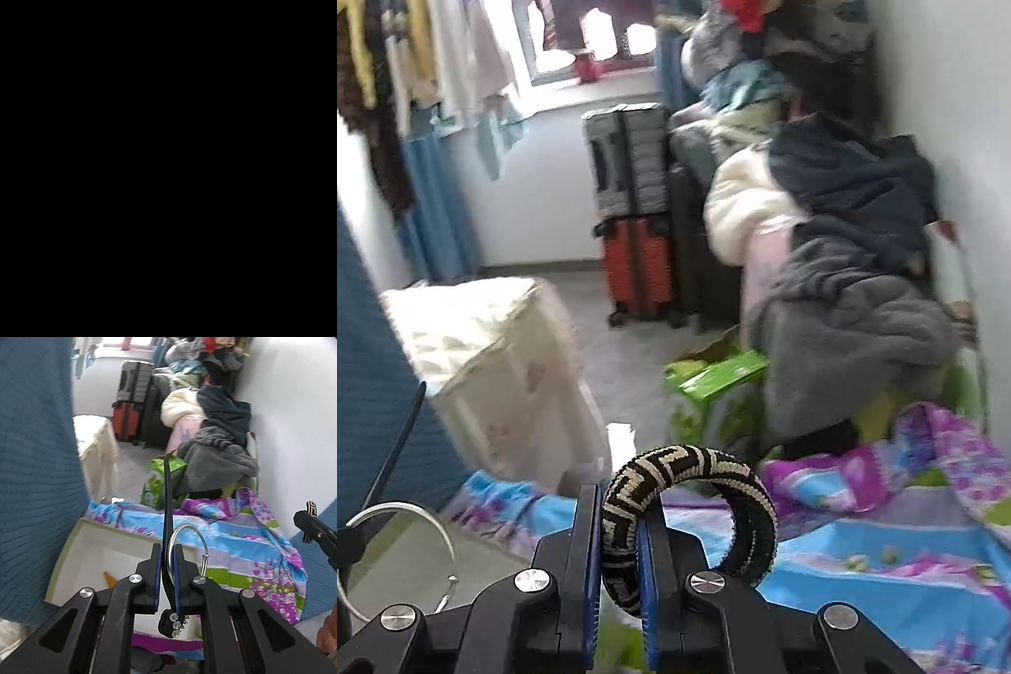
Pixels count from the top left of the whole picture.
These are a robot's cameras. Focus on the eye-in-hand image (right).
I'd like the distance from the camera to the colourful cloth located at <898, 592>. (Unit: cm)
32.8 centimetres
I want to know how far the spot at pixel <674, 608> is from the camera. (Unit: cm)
6.3 centimetres
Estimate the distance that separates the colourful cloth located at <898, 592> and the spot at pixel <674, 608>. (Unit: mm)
401 millimetres
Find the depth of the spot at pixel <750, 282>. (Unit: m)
1.086 metres
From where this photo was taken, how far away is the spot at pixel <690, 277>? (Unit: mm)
1507 millimetres
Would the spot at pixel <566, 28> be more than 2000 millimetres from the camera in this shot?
No
